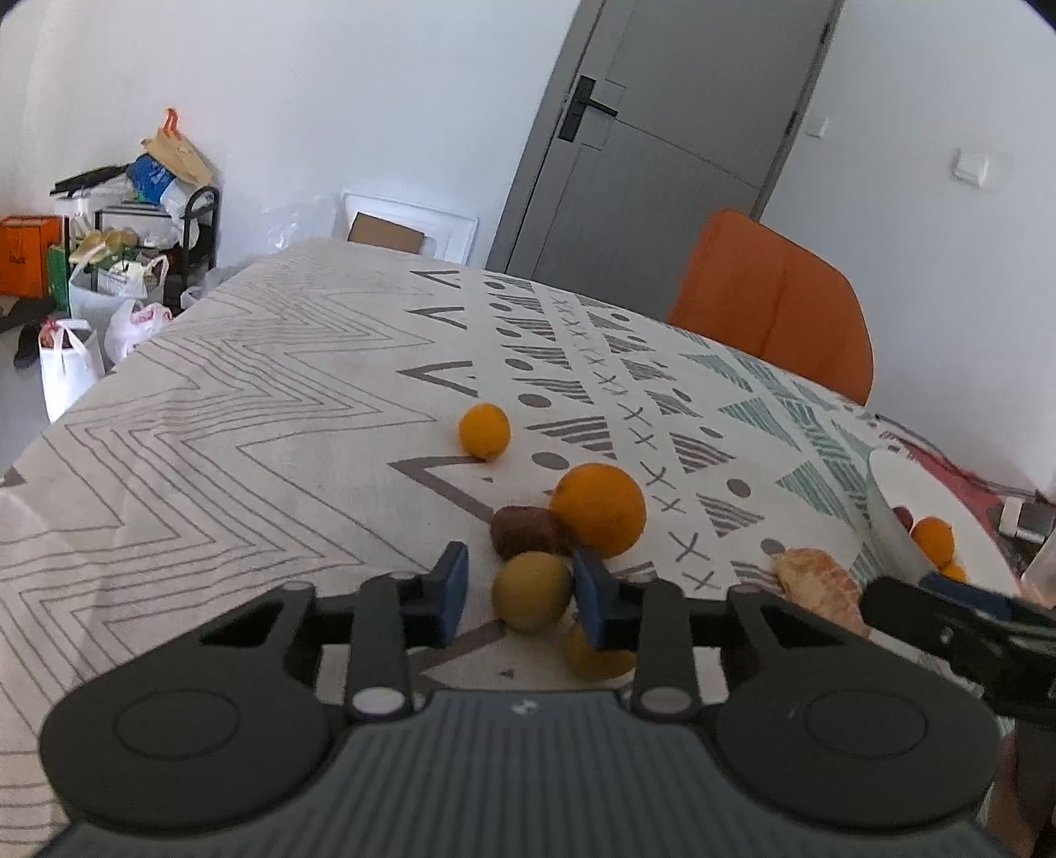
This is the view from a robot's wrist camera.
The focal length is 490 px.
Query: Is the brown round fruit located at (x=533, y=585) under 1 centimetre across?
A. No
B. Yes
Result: A. No
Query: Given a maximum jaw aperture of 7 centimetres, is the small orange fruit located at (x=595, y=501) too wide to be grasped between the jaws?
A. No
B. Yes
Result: A. No
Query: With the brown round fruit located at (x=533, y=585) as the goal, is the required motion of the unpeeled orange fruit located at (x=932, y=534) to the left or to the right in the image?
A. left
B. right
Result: A. left
